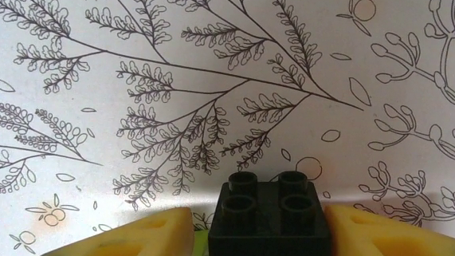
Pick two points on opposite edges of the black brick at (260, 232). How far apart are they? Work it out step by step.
Physical span ≈ 3.1 cm
Edge pixels: (209, 232), (330, 232)
Apparent span = 330 - 209 = 121 px
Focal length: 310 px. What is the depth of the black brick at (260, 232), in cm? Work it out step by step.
Depth = focal length * physical span / apparent span = 310 * 3.1 / 121 = 7.9 cm
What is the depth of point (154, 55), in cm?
10.1
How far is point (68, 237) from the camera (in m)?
0.116
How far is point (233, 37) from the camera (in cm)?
9.9
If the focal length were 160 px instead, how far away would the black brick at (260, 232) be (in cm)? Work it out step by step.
Depth = focal length * physical span / apparent span = 160 * 3.1 / 121 = 4.1 cm
